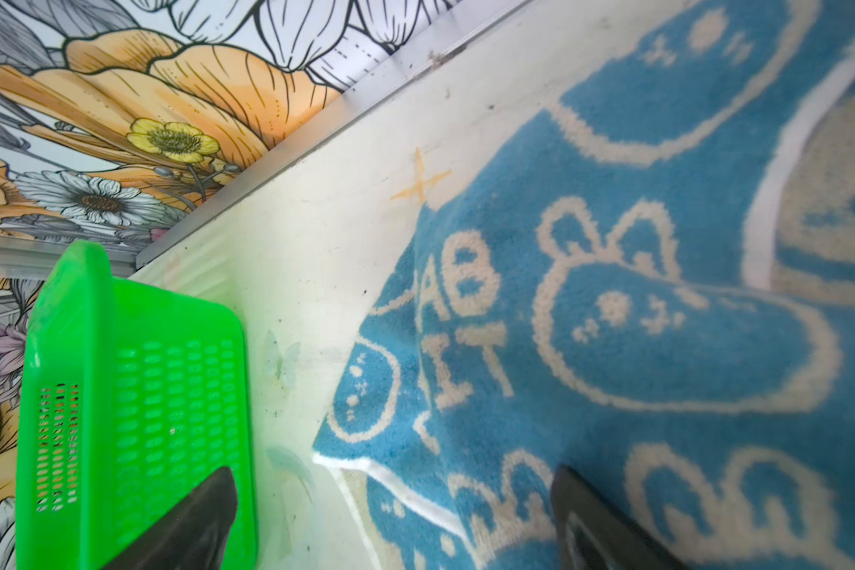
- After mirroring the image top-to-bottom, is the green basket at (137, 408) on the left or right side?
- Left
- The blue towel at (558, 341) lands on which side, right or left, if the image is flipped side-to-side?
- Left
